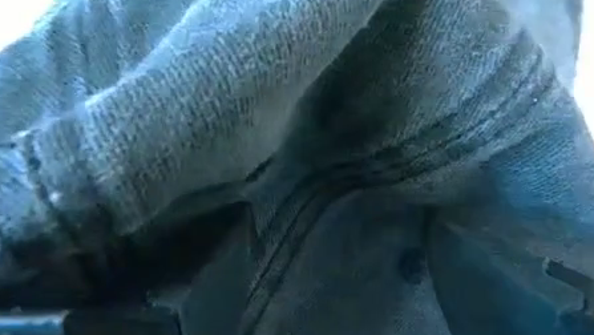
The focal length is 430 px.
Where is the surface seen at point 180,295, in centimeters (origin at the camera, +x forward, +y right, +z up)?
(6.3, -1.7, -1.8)

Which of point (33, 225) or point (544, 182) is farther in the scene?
point (544, 182)

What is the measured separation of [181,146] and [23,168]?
2.3 cm

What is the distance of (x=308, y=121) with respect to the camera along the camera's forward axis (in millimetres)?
93

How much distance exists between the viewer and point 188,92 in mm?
66

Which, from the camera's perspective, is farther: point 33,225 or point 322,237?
point 322,237

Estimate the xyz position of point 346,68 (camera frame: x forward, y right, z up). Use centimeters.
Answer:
(9.0, 1.0, 2.1)

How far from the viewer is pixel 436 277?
0.322 ft

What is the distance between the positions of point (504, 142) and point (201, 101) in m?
0.062

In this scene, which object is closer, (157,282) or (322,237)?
(157,282)

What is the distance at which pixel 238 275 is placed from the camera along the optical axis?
3.62 inches

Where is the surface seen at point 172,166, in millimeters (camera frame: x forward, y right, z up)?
(66, -19, 0)

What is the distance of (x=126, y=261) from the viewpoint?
7.3 cm

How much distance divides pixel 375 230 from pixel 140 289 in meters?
0.058

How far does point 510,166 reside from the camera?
0.091m

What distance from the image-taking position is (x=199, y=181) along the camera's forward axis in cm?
7.3

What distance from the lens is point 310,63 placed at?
0.073 m

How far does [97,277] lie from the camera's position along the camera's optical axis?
72mm

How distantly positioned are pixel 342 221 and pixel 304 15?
0.167 ft

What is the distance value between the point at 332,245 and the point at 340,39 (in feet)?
0.164
